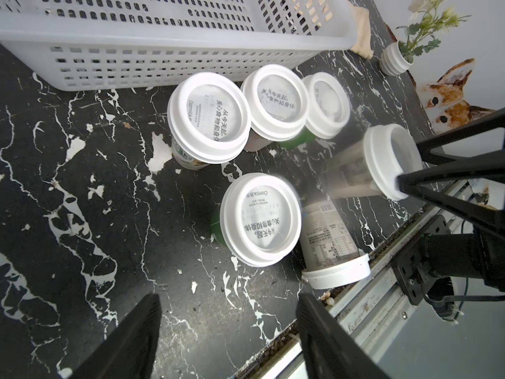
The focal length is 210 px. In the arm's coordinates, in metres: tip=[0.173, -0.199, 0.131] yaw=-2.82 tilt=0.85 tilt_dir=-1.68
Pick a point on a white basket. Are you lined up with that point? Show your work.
White basket: pixel (88, 44)
Going straight down, the gripper lands at: (175, 276)
Gap right in the image ≈ -0.077 m
Gap up in the image ≈ 0.127 m
Image right, in the arm's axes = (cos(yaw), sin(yaw)) = (cos(-2.82), sin(-2.82)) = (-0.949, -0.316)
Image up, in the arm's axes = (-sin(yaw), cos(yaw)) = (0.316, -0.949)
Move = gap right × image right + gap up × image up = -0.077 × (-0.949, -0.316) + 0.127 × (0.316, -0.949) = (0.113, -0.096) m
Target = tip + move = (0.173, -0.199) + (0.113, -0.096) = (0.286, -0.295) m
Length of the move = √(0.113² + (-0.096)²) = 0.148 m
Lined up (within 0.02 m)? 0.148 ≥ 0.02, so no
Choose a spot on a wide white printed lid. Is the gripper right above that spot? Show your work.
Wide white printed lid: pixel (259, 206)
Going straight down, the gripper lands at: (175, 276)
Gap right in the image ≈ 0.052 m
Gap up in the image ≈ 0.055 m
Image right, in the arm's axes = (cos(yaw), sin(yaw)) = (cos(-2.82), sin(-2.82)) = (-0.949, -0.316)
Image up, in the arm's axes = (-sin(yaw), cos(yaw)) = (0.316, -0.949)
Move = gap right × image right + gap up × image up = 0.052 × (-0.949, -0.316) + 0.055 × (0.316, -0.949) = (-0.032, -0.069) m
Target = tip + move = (0.173, -0.199) + (-0.032, -0.069) = (0.141, -0.268) m
Length of the move = √((-0.032)² + (-0.069)²) = 0.076 m
Lined up (within 0.02 m)? 0.076 ≥ 0.02, so no
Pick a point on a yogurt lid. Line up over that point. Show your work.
Yogurt lid: pixel (209, 111)
Going straight down, the gripper lands at: (175, 276)
Gap right in the image ≈ 0.005 m
Gap up in the image ≈ 0.127 m
Image right, in the arm's axes = (cos(yaw), sin(yaw)) = (cos(-2.82), sin(-2.82)) = (-0.949, -0.316)
Image up, in the arm's axes = (-sin(yaw), cos(yaw)) = (0.316, -0.949)
Move = gap right × image right + gap up × image up = 0.005 × (-0.949, -0.316) + 0.127 × (0.316, -0.949) = (0.035, -0.122) m
Target = tip + move = (0.173, -0.199) + (0.035, -0.122) = (0.208, -0.321) m
Length of the move = √(0.035² + (-0.122)²) = 0.127 m
Lined up already (within 0.02 m)? 0.127 ≥ 0.02, so no
